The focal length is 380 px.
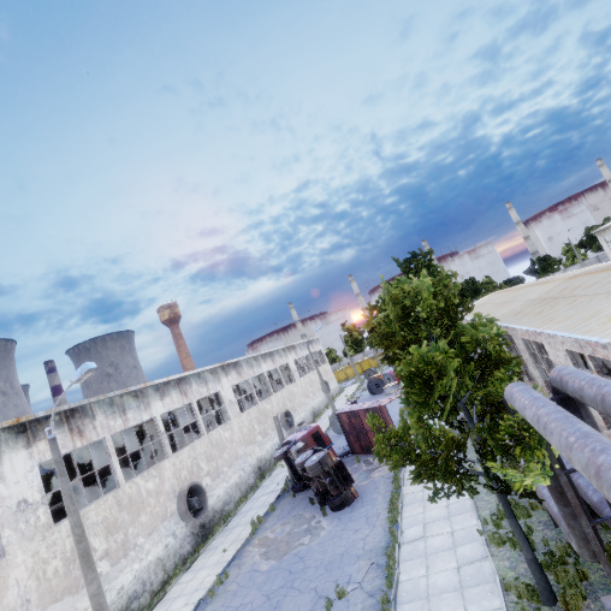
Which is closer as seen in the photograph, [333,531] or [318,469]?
[333,531]

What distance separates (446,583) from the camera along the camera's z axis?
39.2 feet

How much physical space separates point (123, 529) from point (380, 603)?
13.3 m

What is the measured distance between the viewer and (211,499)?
2578 cm

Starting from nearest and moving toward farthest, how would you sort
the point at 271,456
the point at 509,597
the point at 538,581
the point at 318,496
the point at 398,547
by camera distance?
the point at 538,581, the point at 509,597, the point at 398,547, the point at 318,496, the point at 271,456

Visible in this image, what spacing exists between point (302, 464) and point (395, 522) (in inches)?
255

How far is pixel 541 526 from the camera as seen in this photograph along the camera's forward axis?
41.4 ft

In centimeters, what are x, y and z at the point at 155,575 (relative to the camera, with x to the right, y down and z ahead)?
(-747, 1345, 1983)

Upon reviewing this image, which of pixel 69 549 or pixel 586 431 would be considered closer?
pixel 586 431

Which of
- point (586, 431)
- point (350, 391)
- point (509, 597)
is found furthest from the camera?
point (350, 391)

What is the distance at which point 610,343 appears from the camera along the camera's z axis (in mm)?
10720

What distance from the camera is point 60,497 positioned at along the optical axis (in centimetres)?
3555

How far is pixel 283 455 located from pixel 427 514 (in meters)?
11.3

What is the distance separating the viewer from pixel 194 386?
95.3 feet

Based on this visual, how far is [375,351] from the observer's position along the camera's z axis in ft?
250

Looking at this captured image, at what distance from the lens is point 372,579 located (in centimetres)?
1365

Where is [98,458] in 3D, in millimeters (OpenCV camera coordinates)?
(-27009, 19953, 50978)

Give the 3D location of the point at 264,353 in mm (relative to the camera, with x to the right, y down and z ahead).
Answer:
(-4542, 5202, 42377)

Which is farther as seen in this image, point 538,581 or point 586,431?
point 538,581

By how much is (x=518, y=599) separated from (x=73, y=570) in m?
16.6

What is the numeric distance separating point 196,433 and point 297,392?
18869 mm

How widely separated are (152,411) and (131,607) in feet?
30.9

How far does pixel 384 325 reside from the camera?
33.2 feet
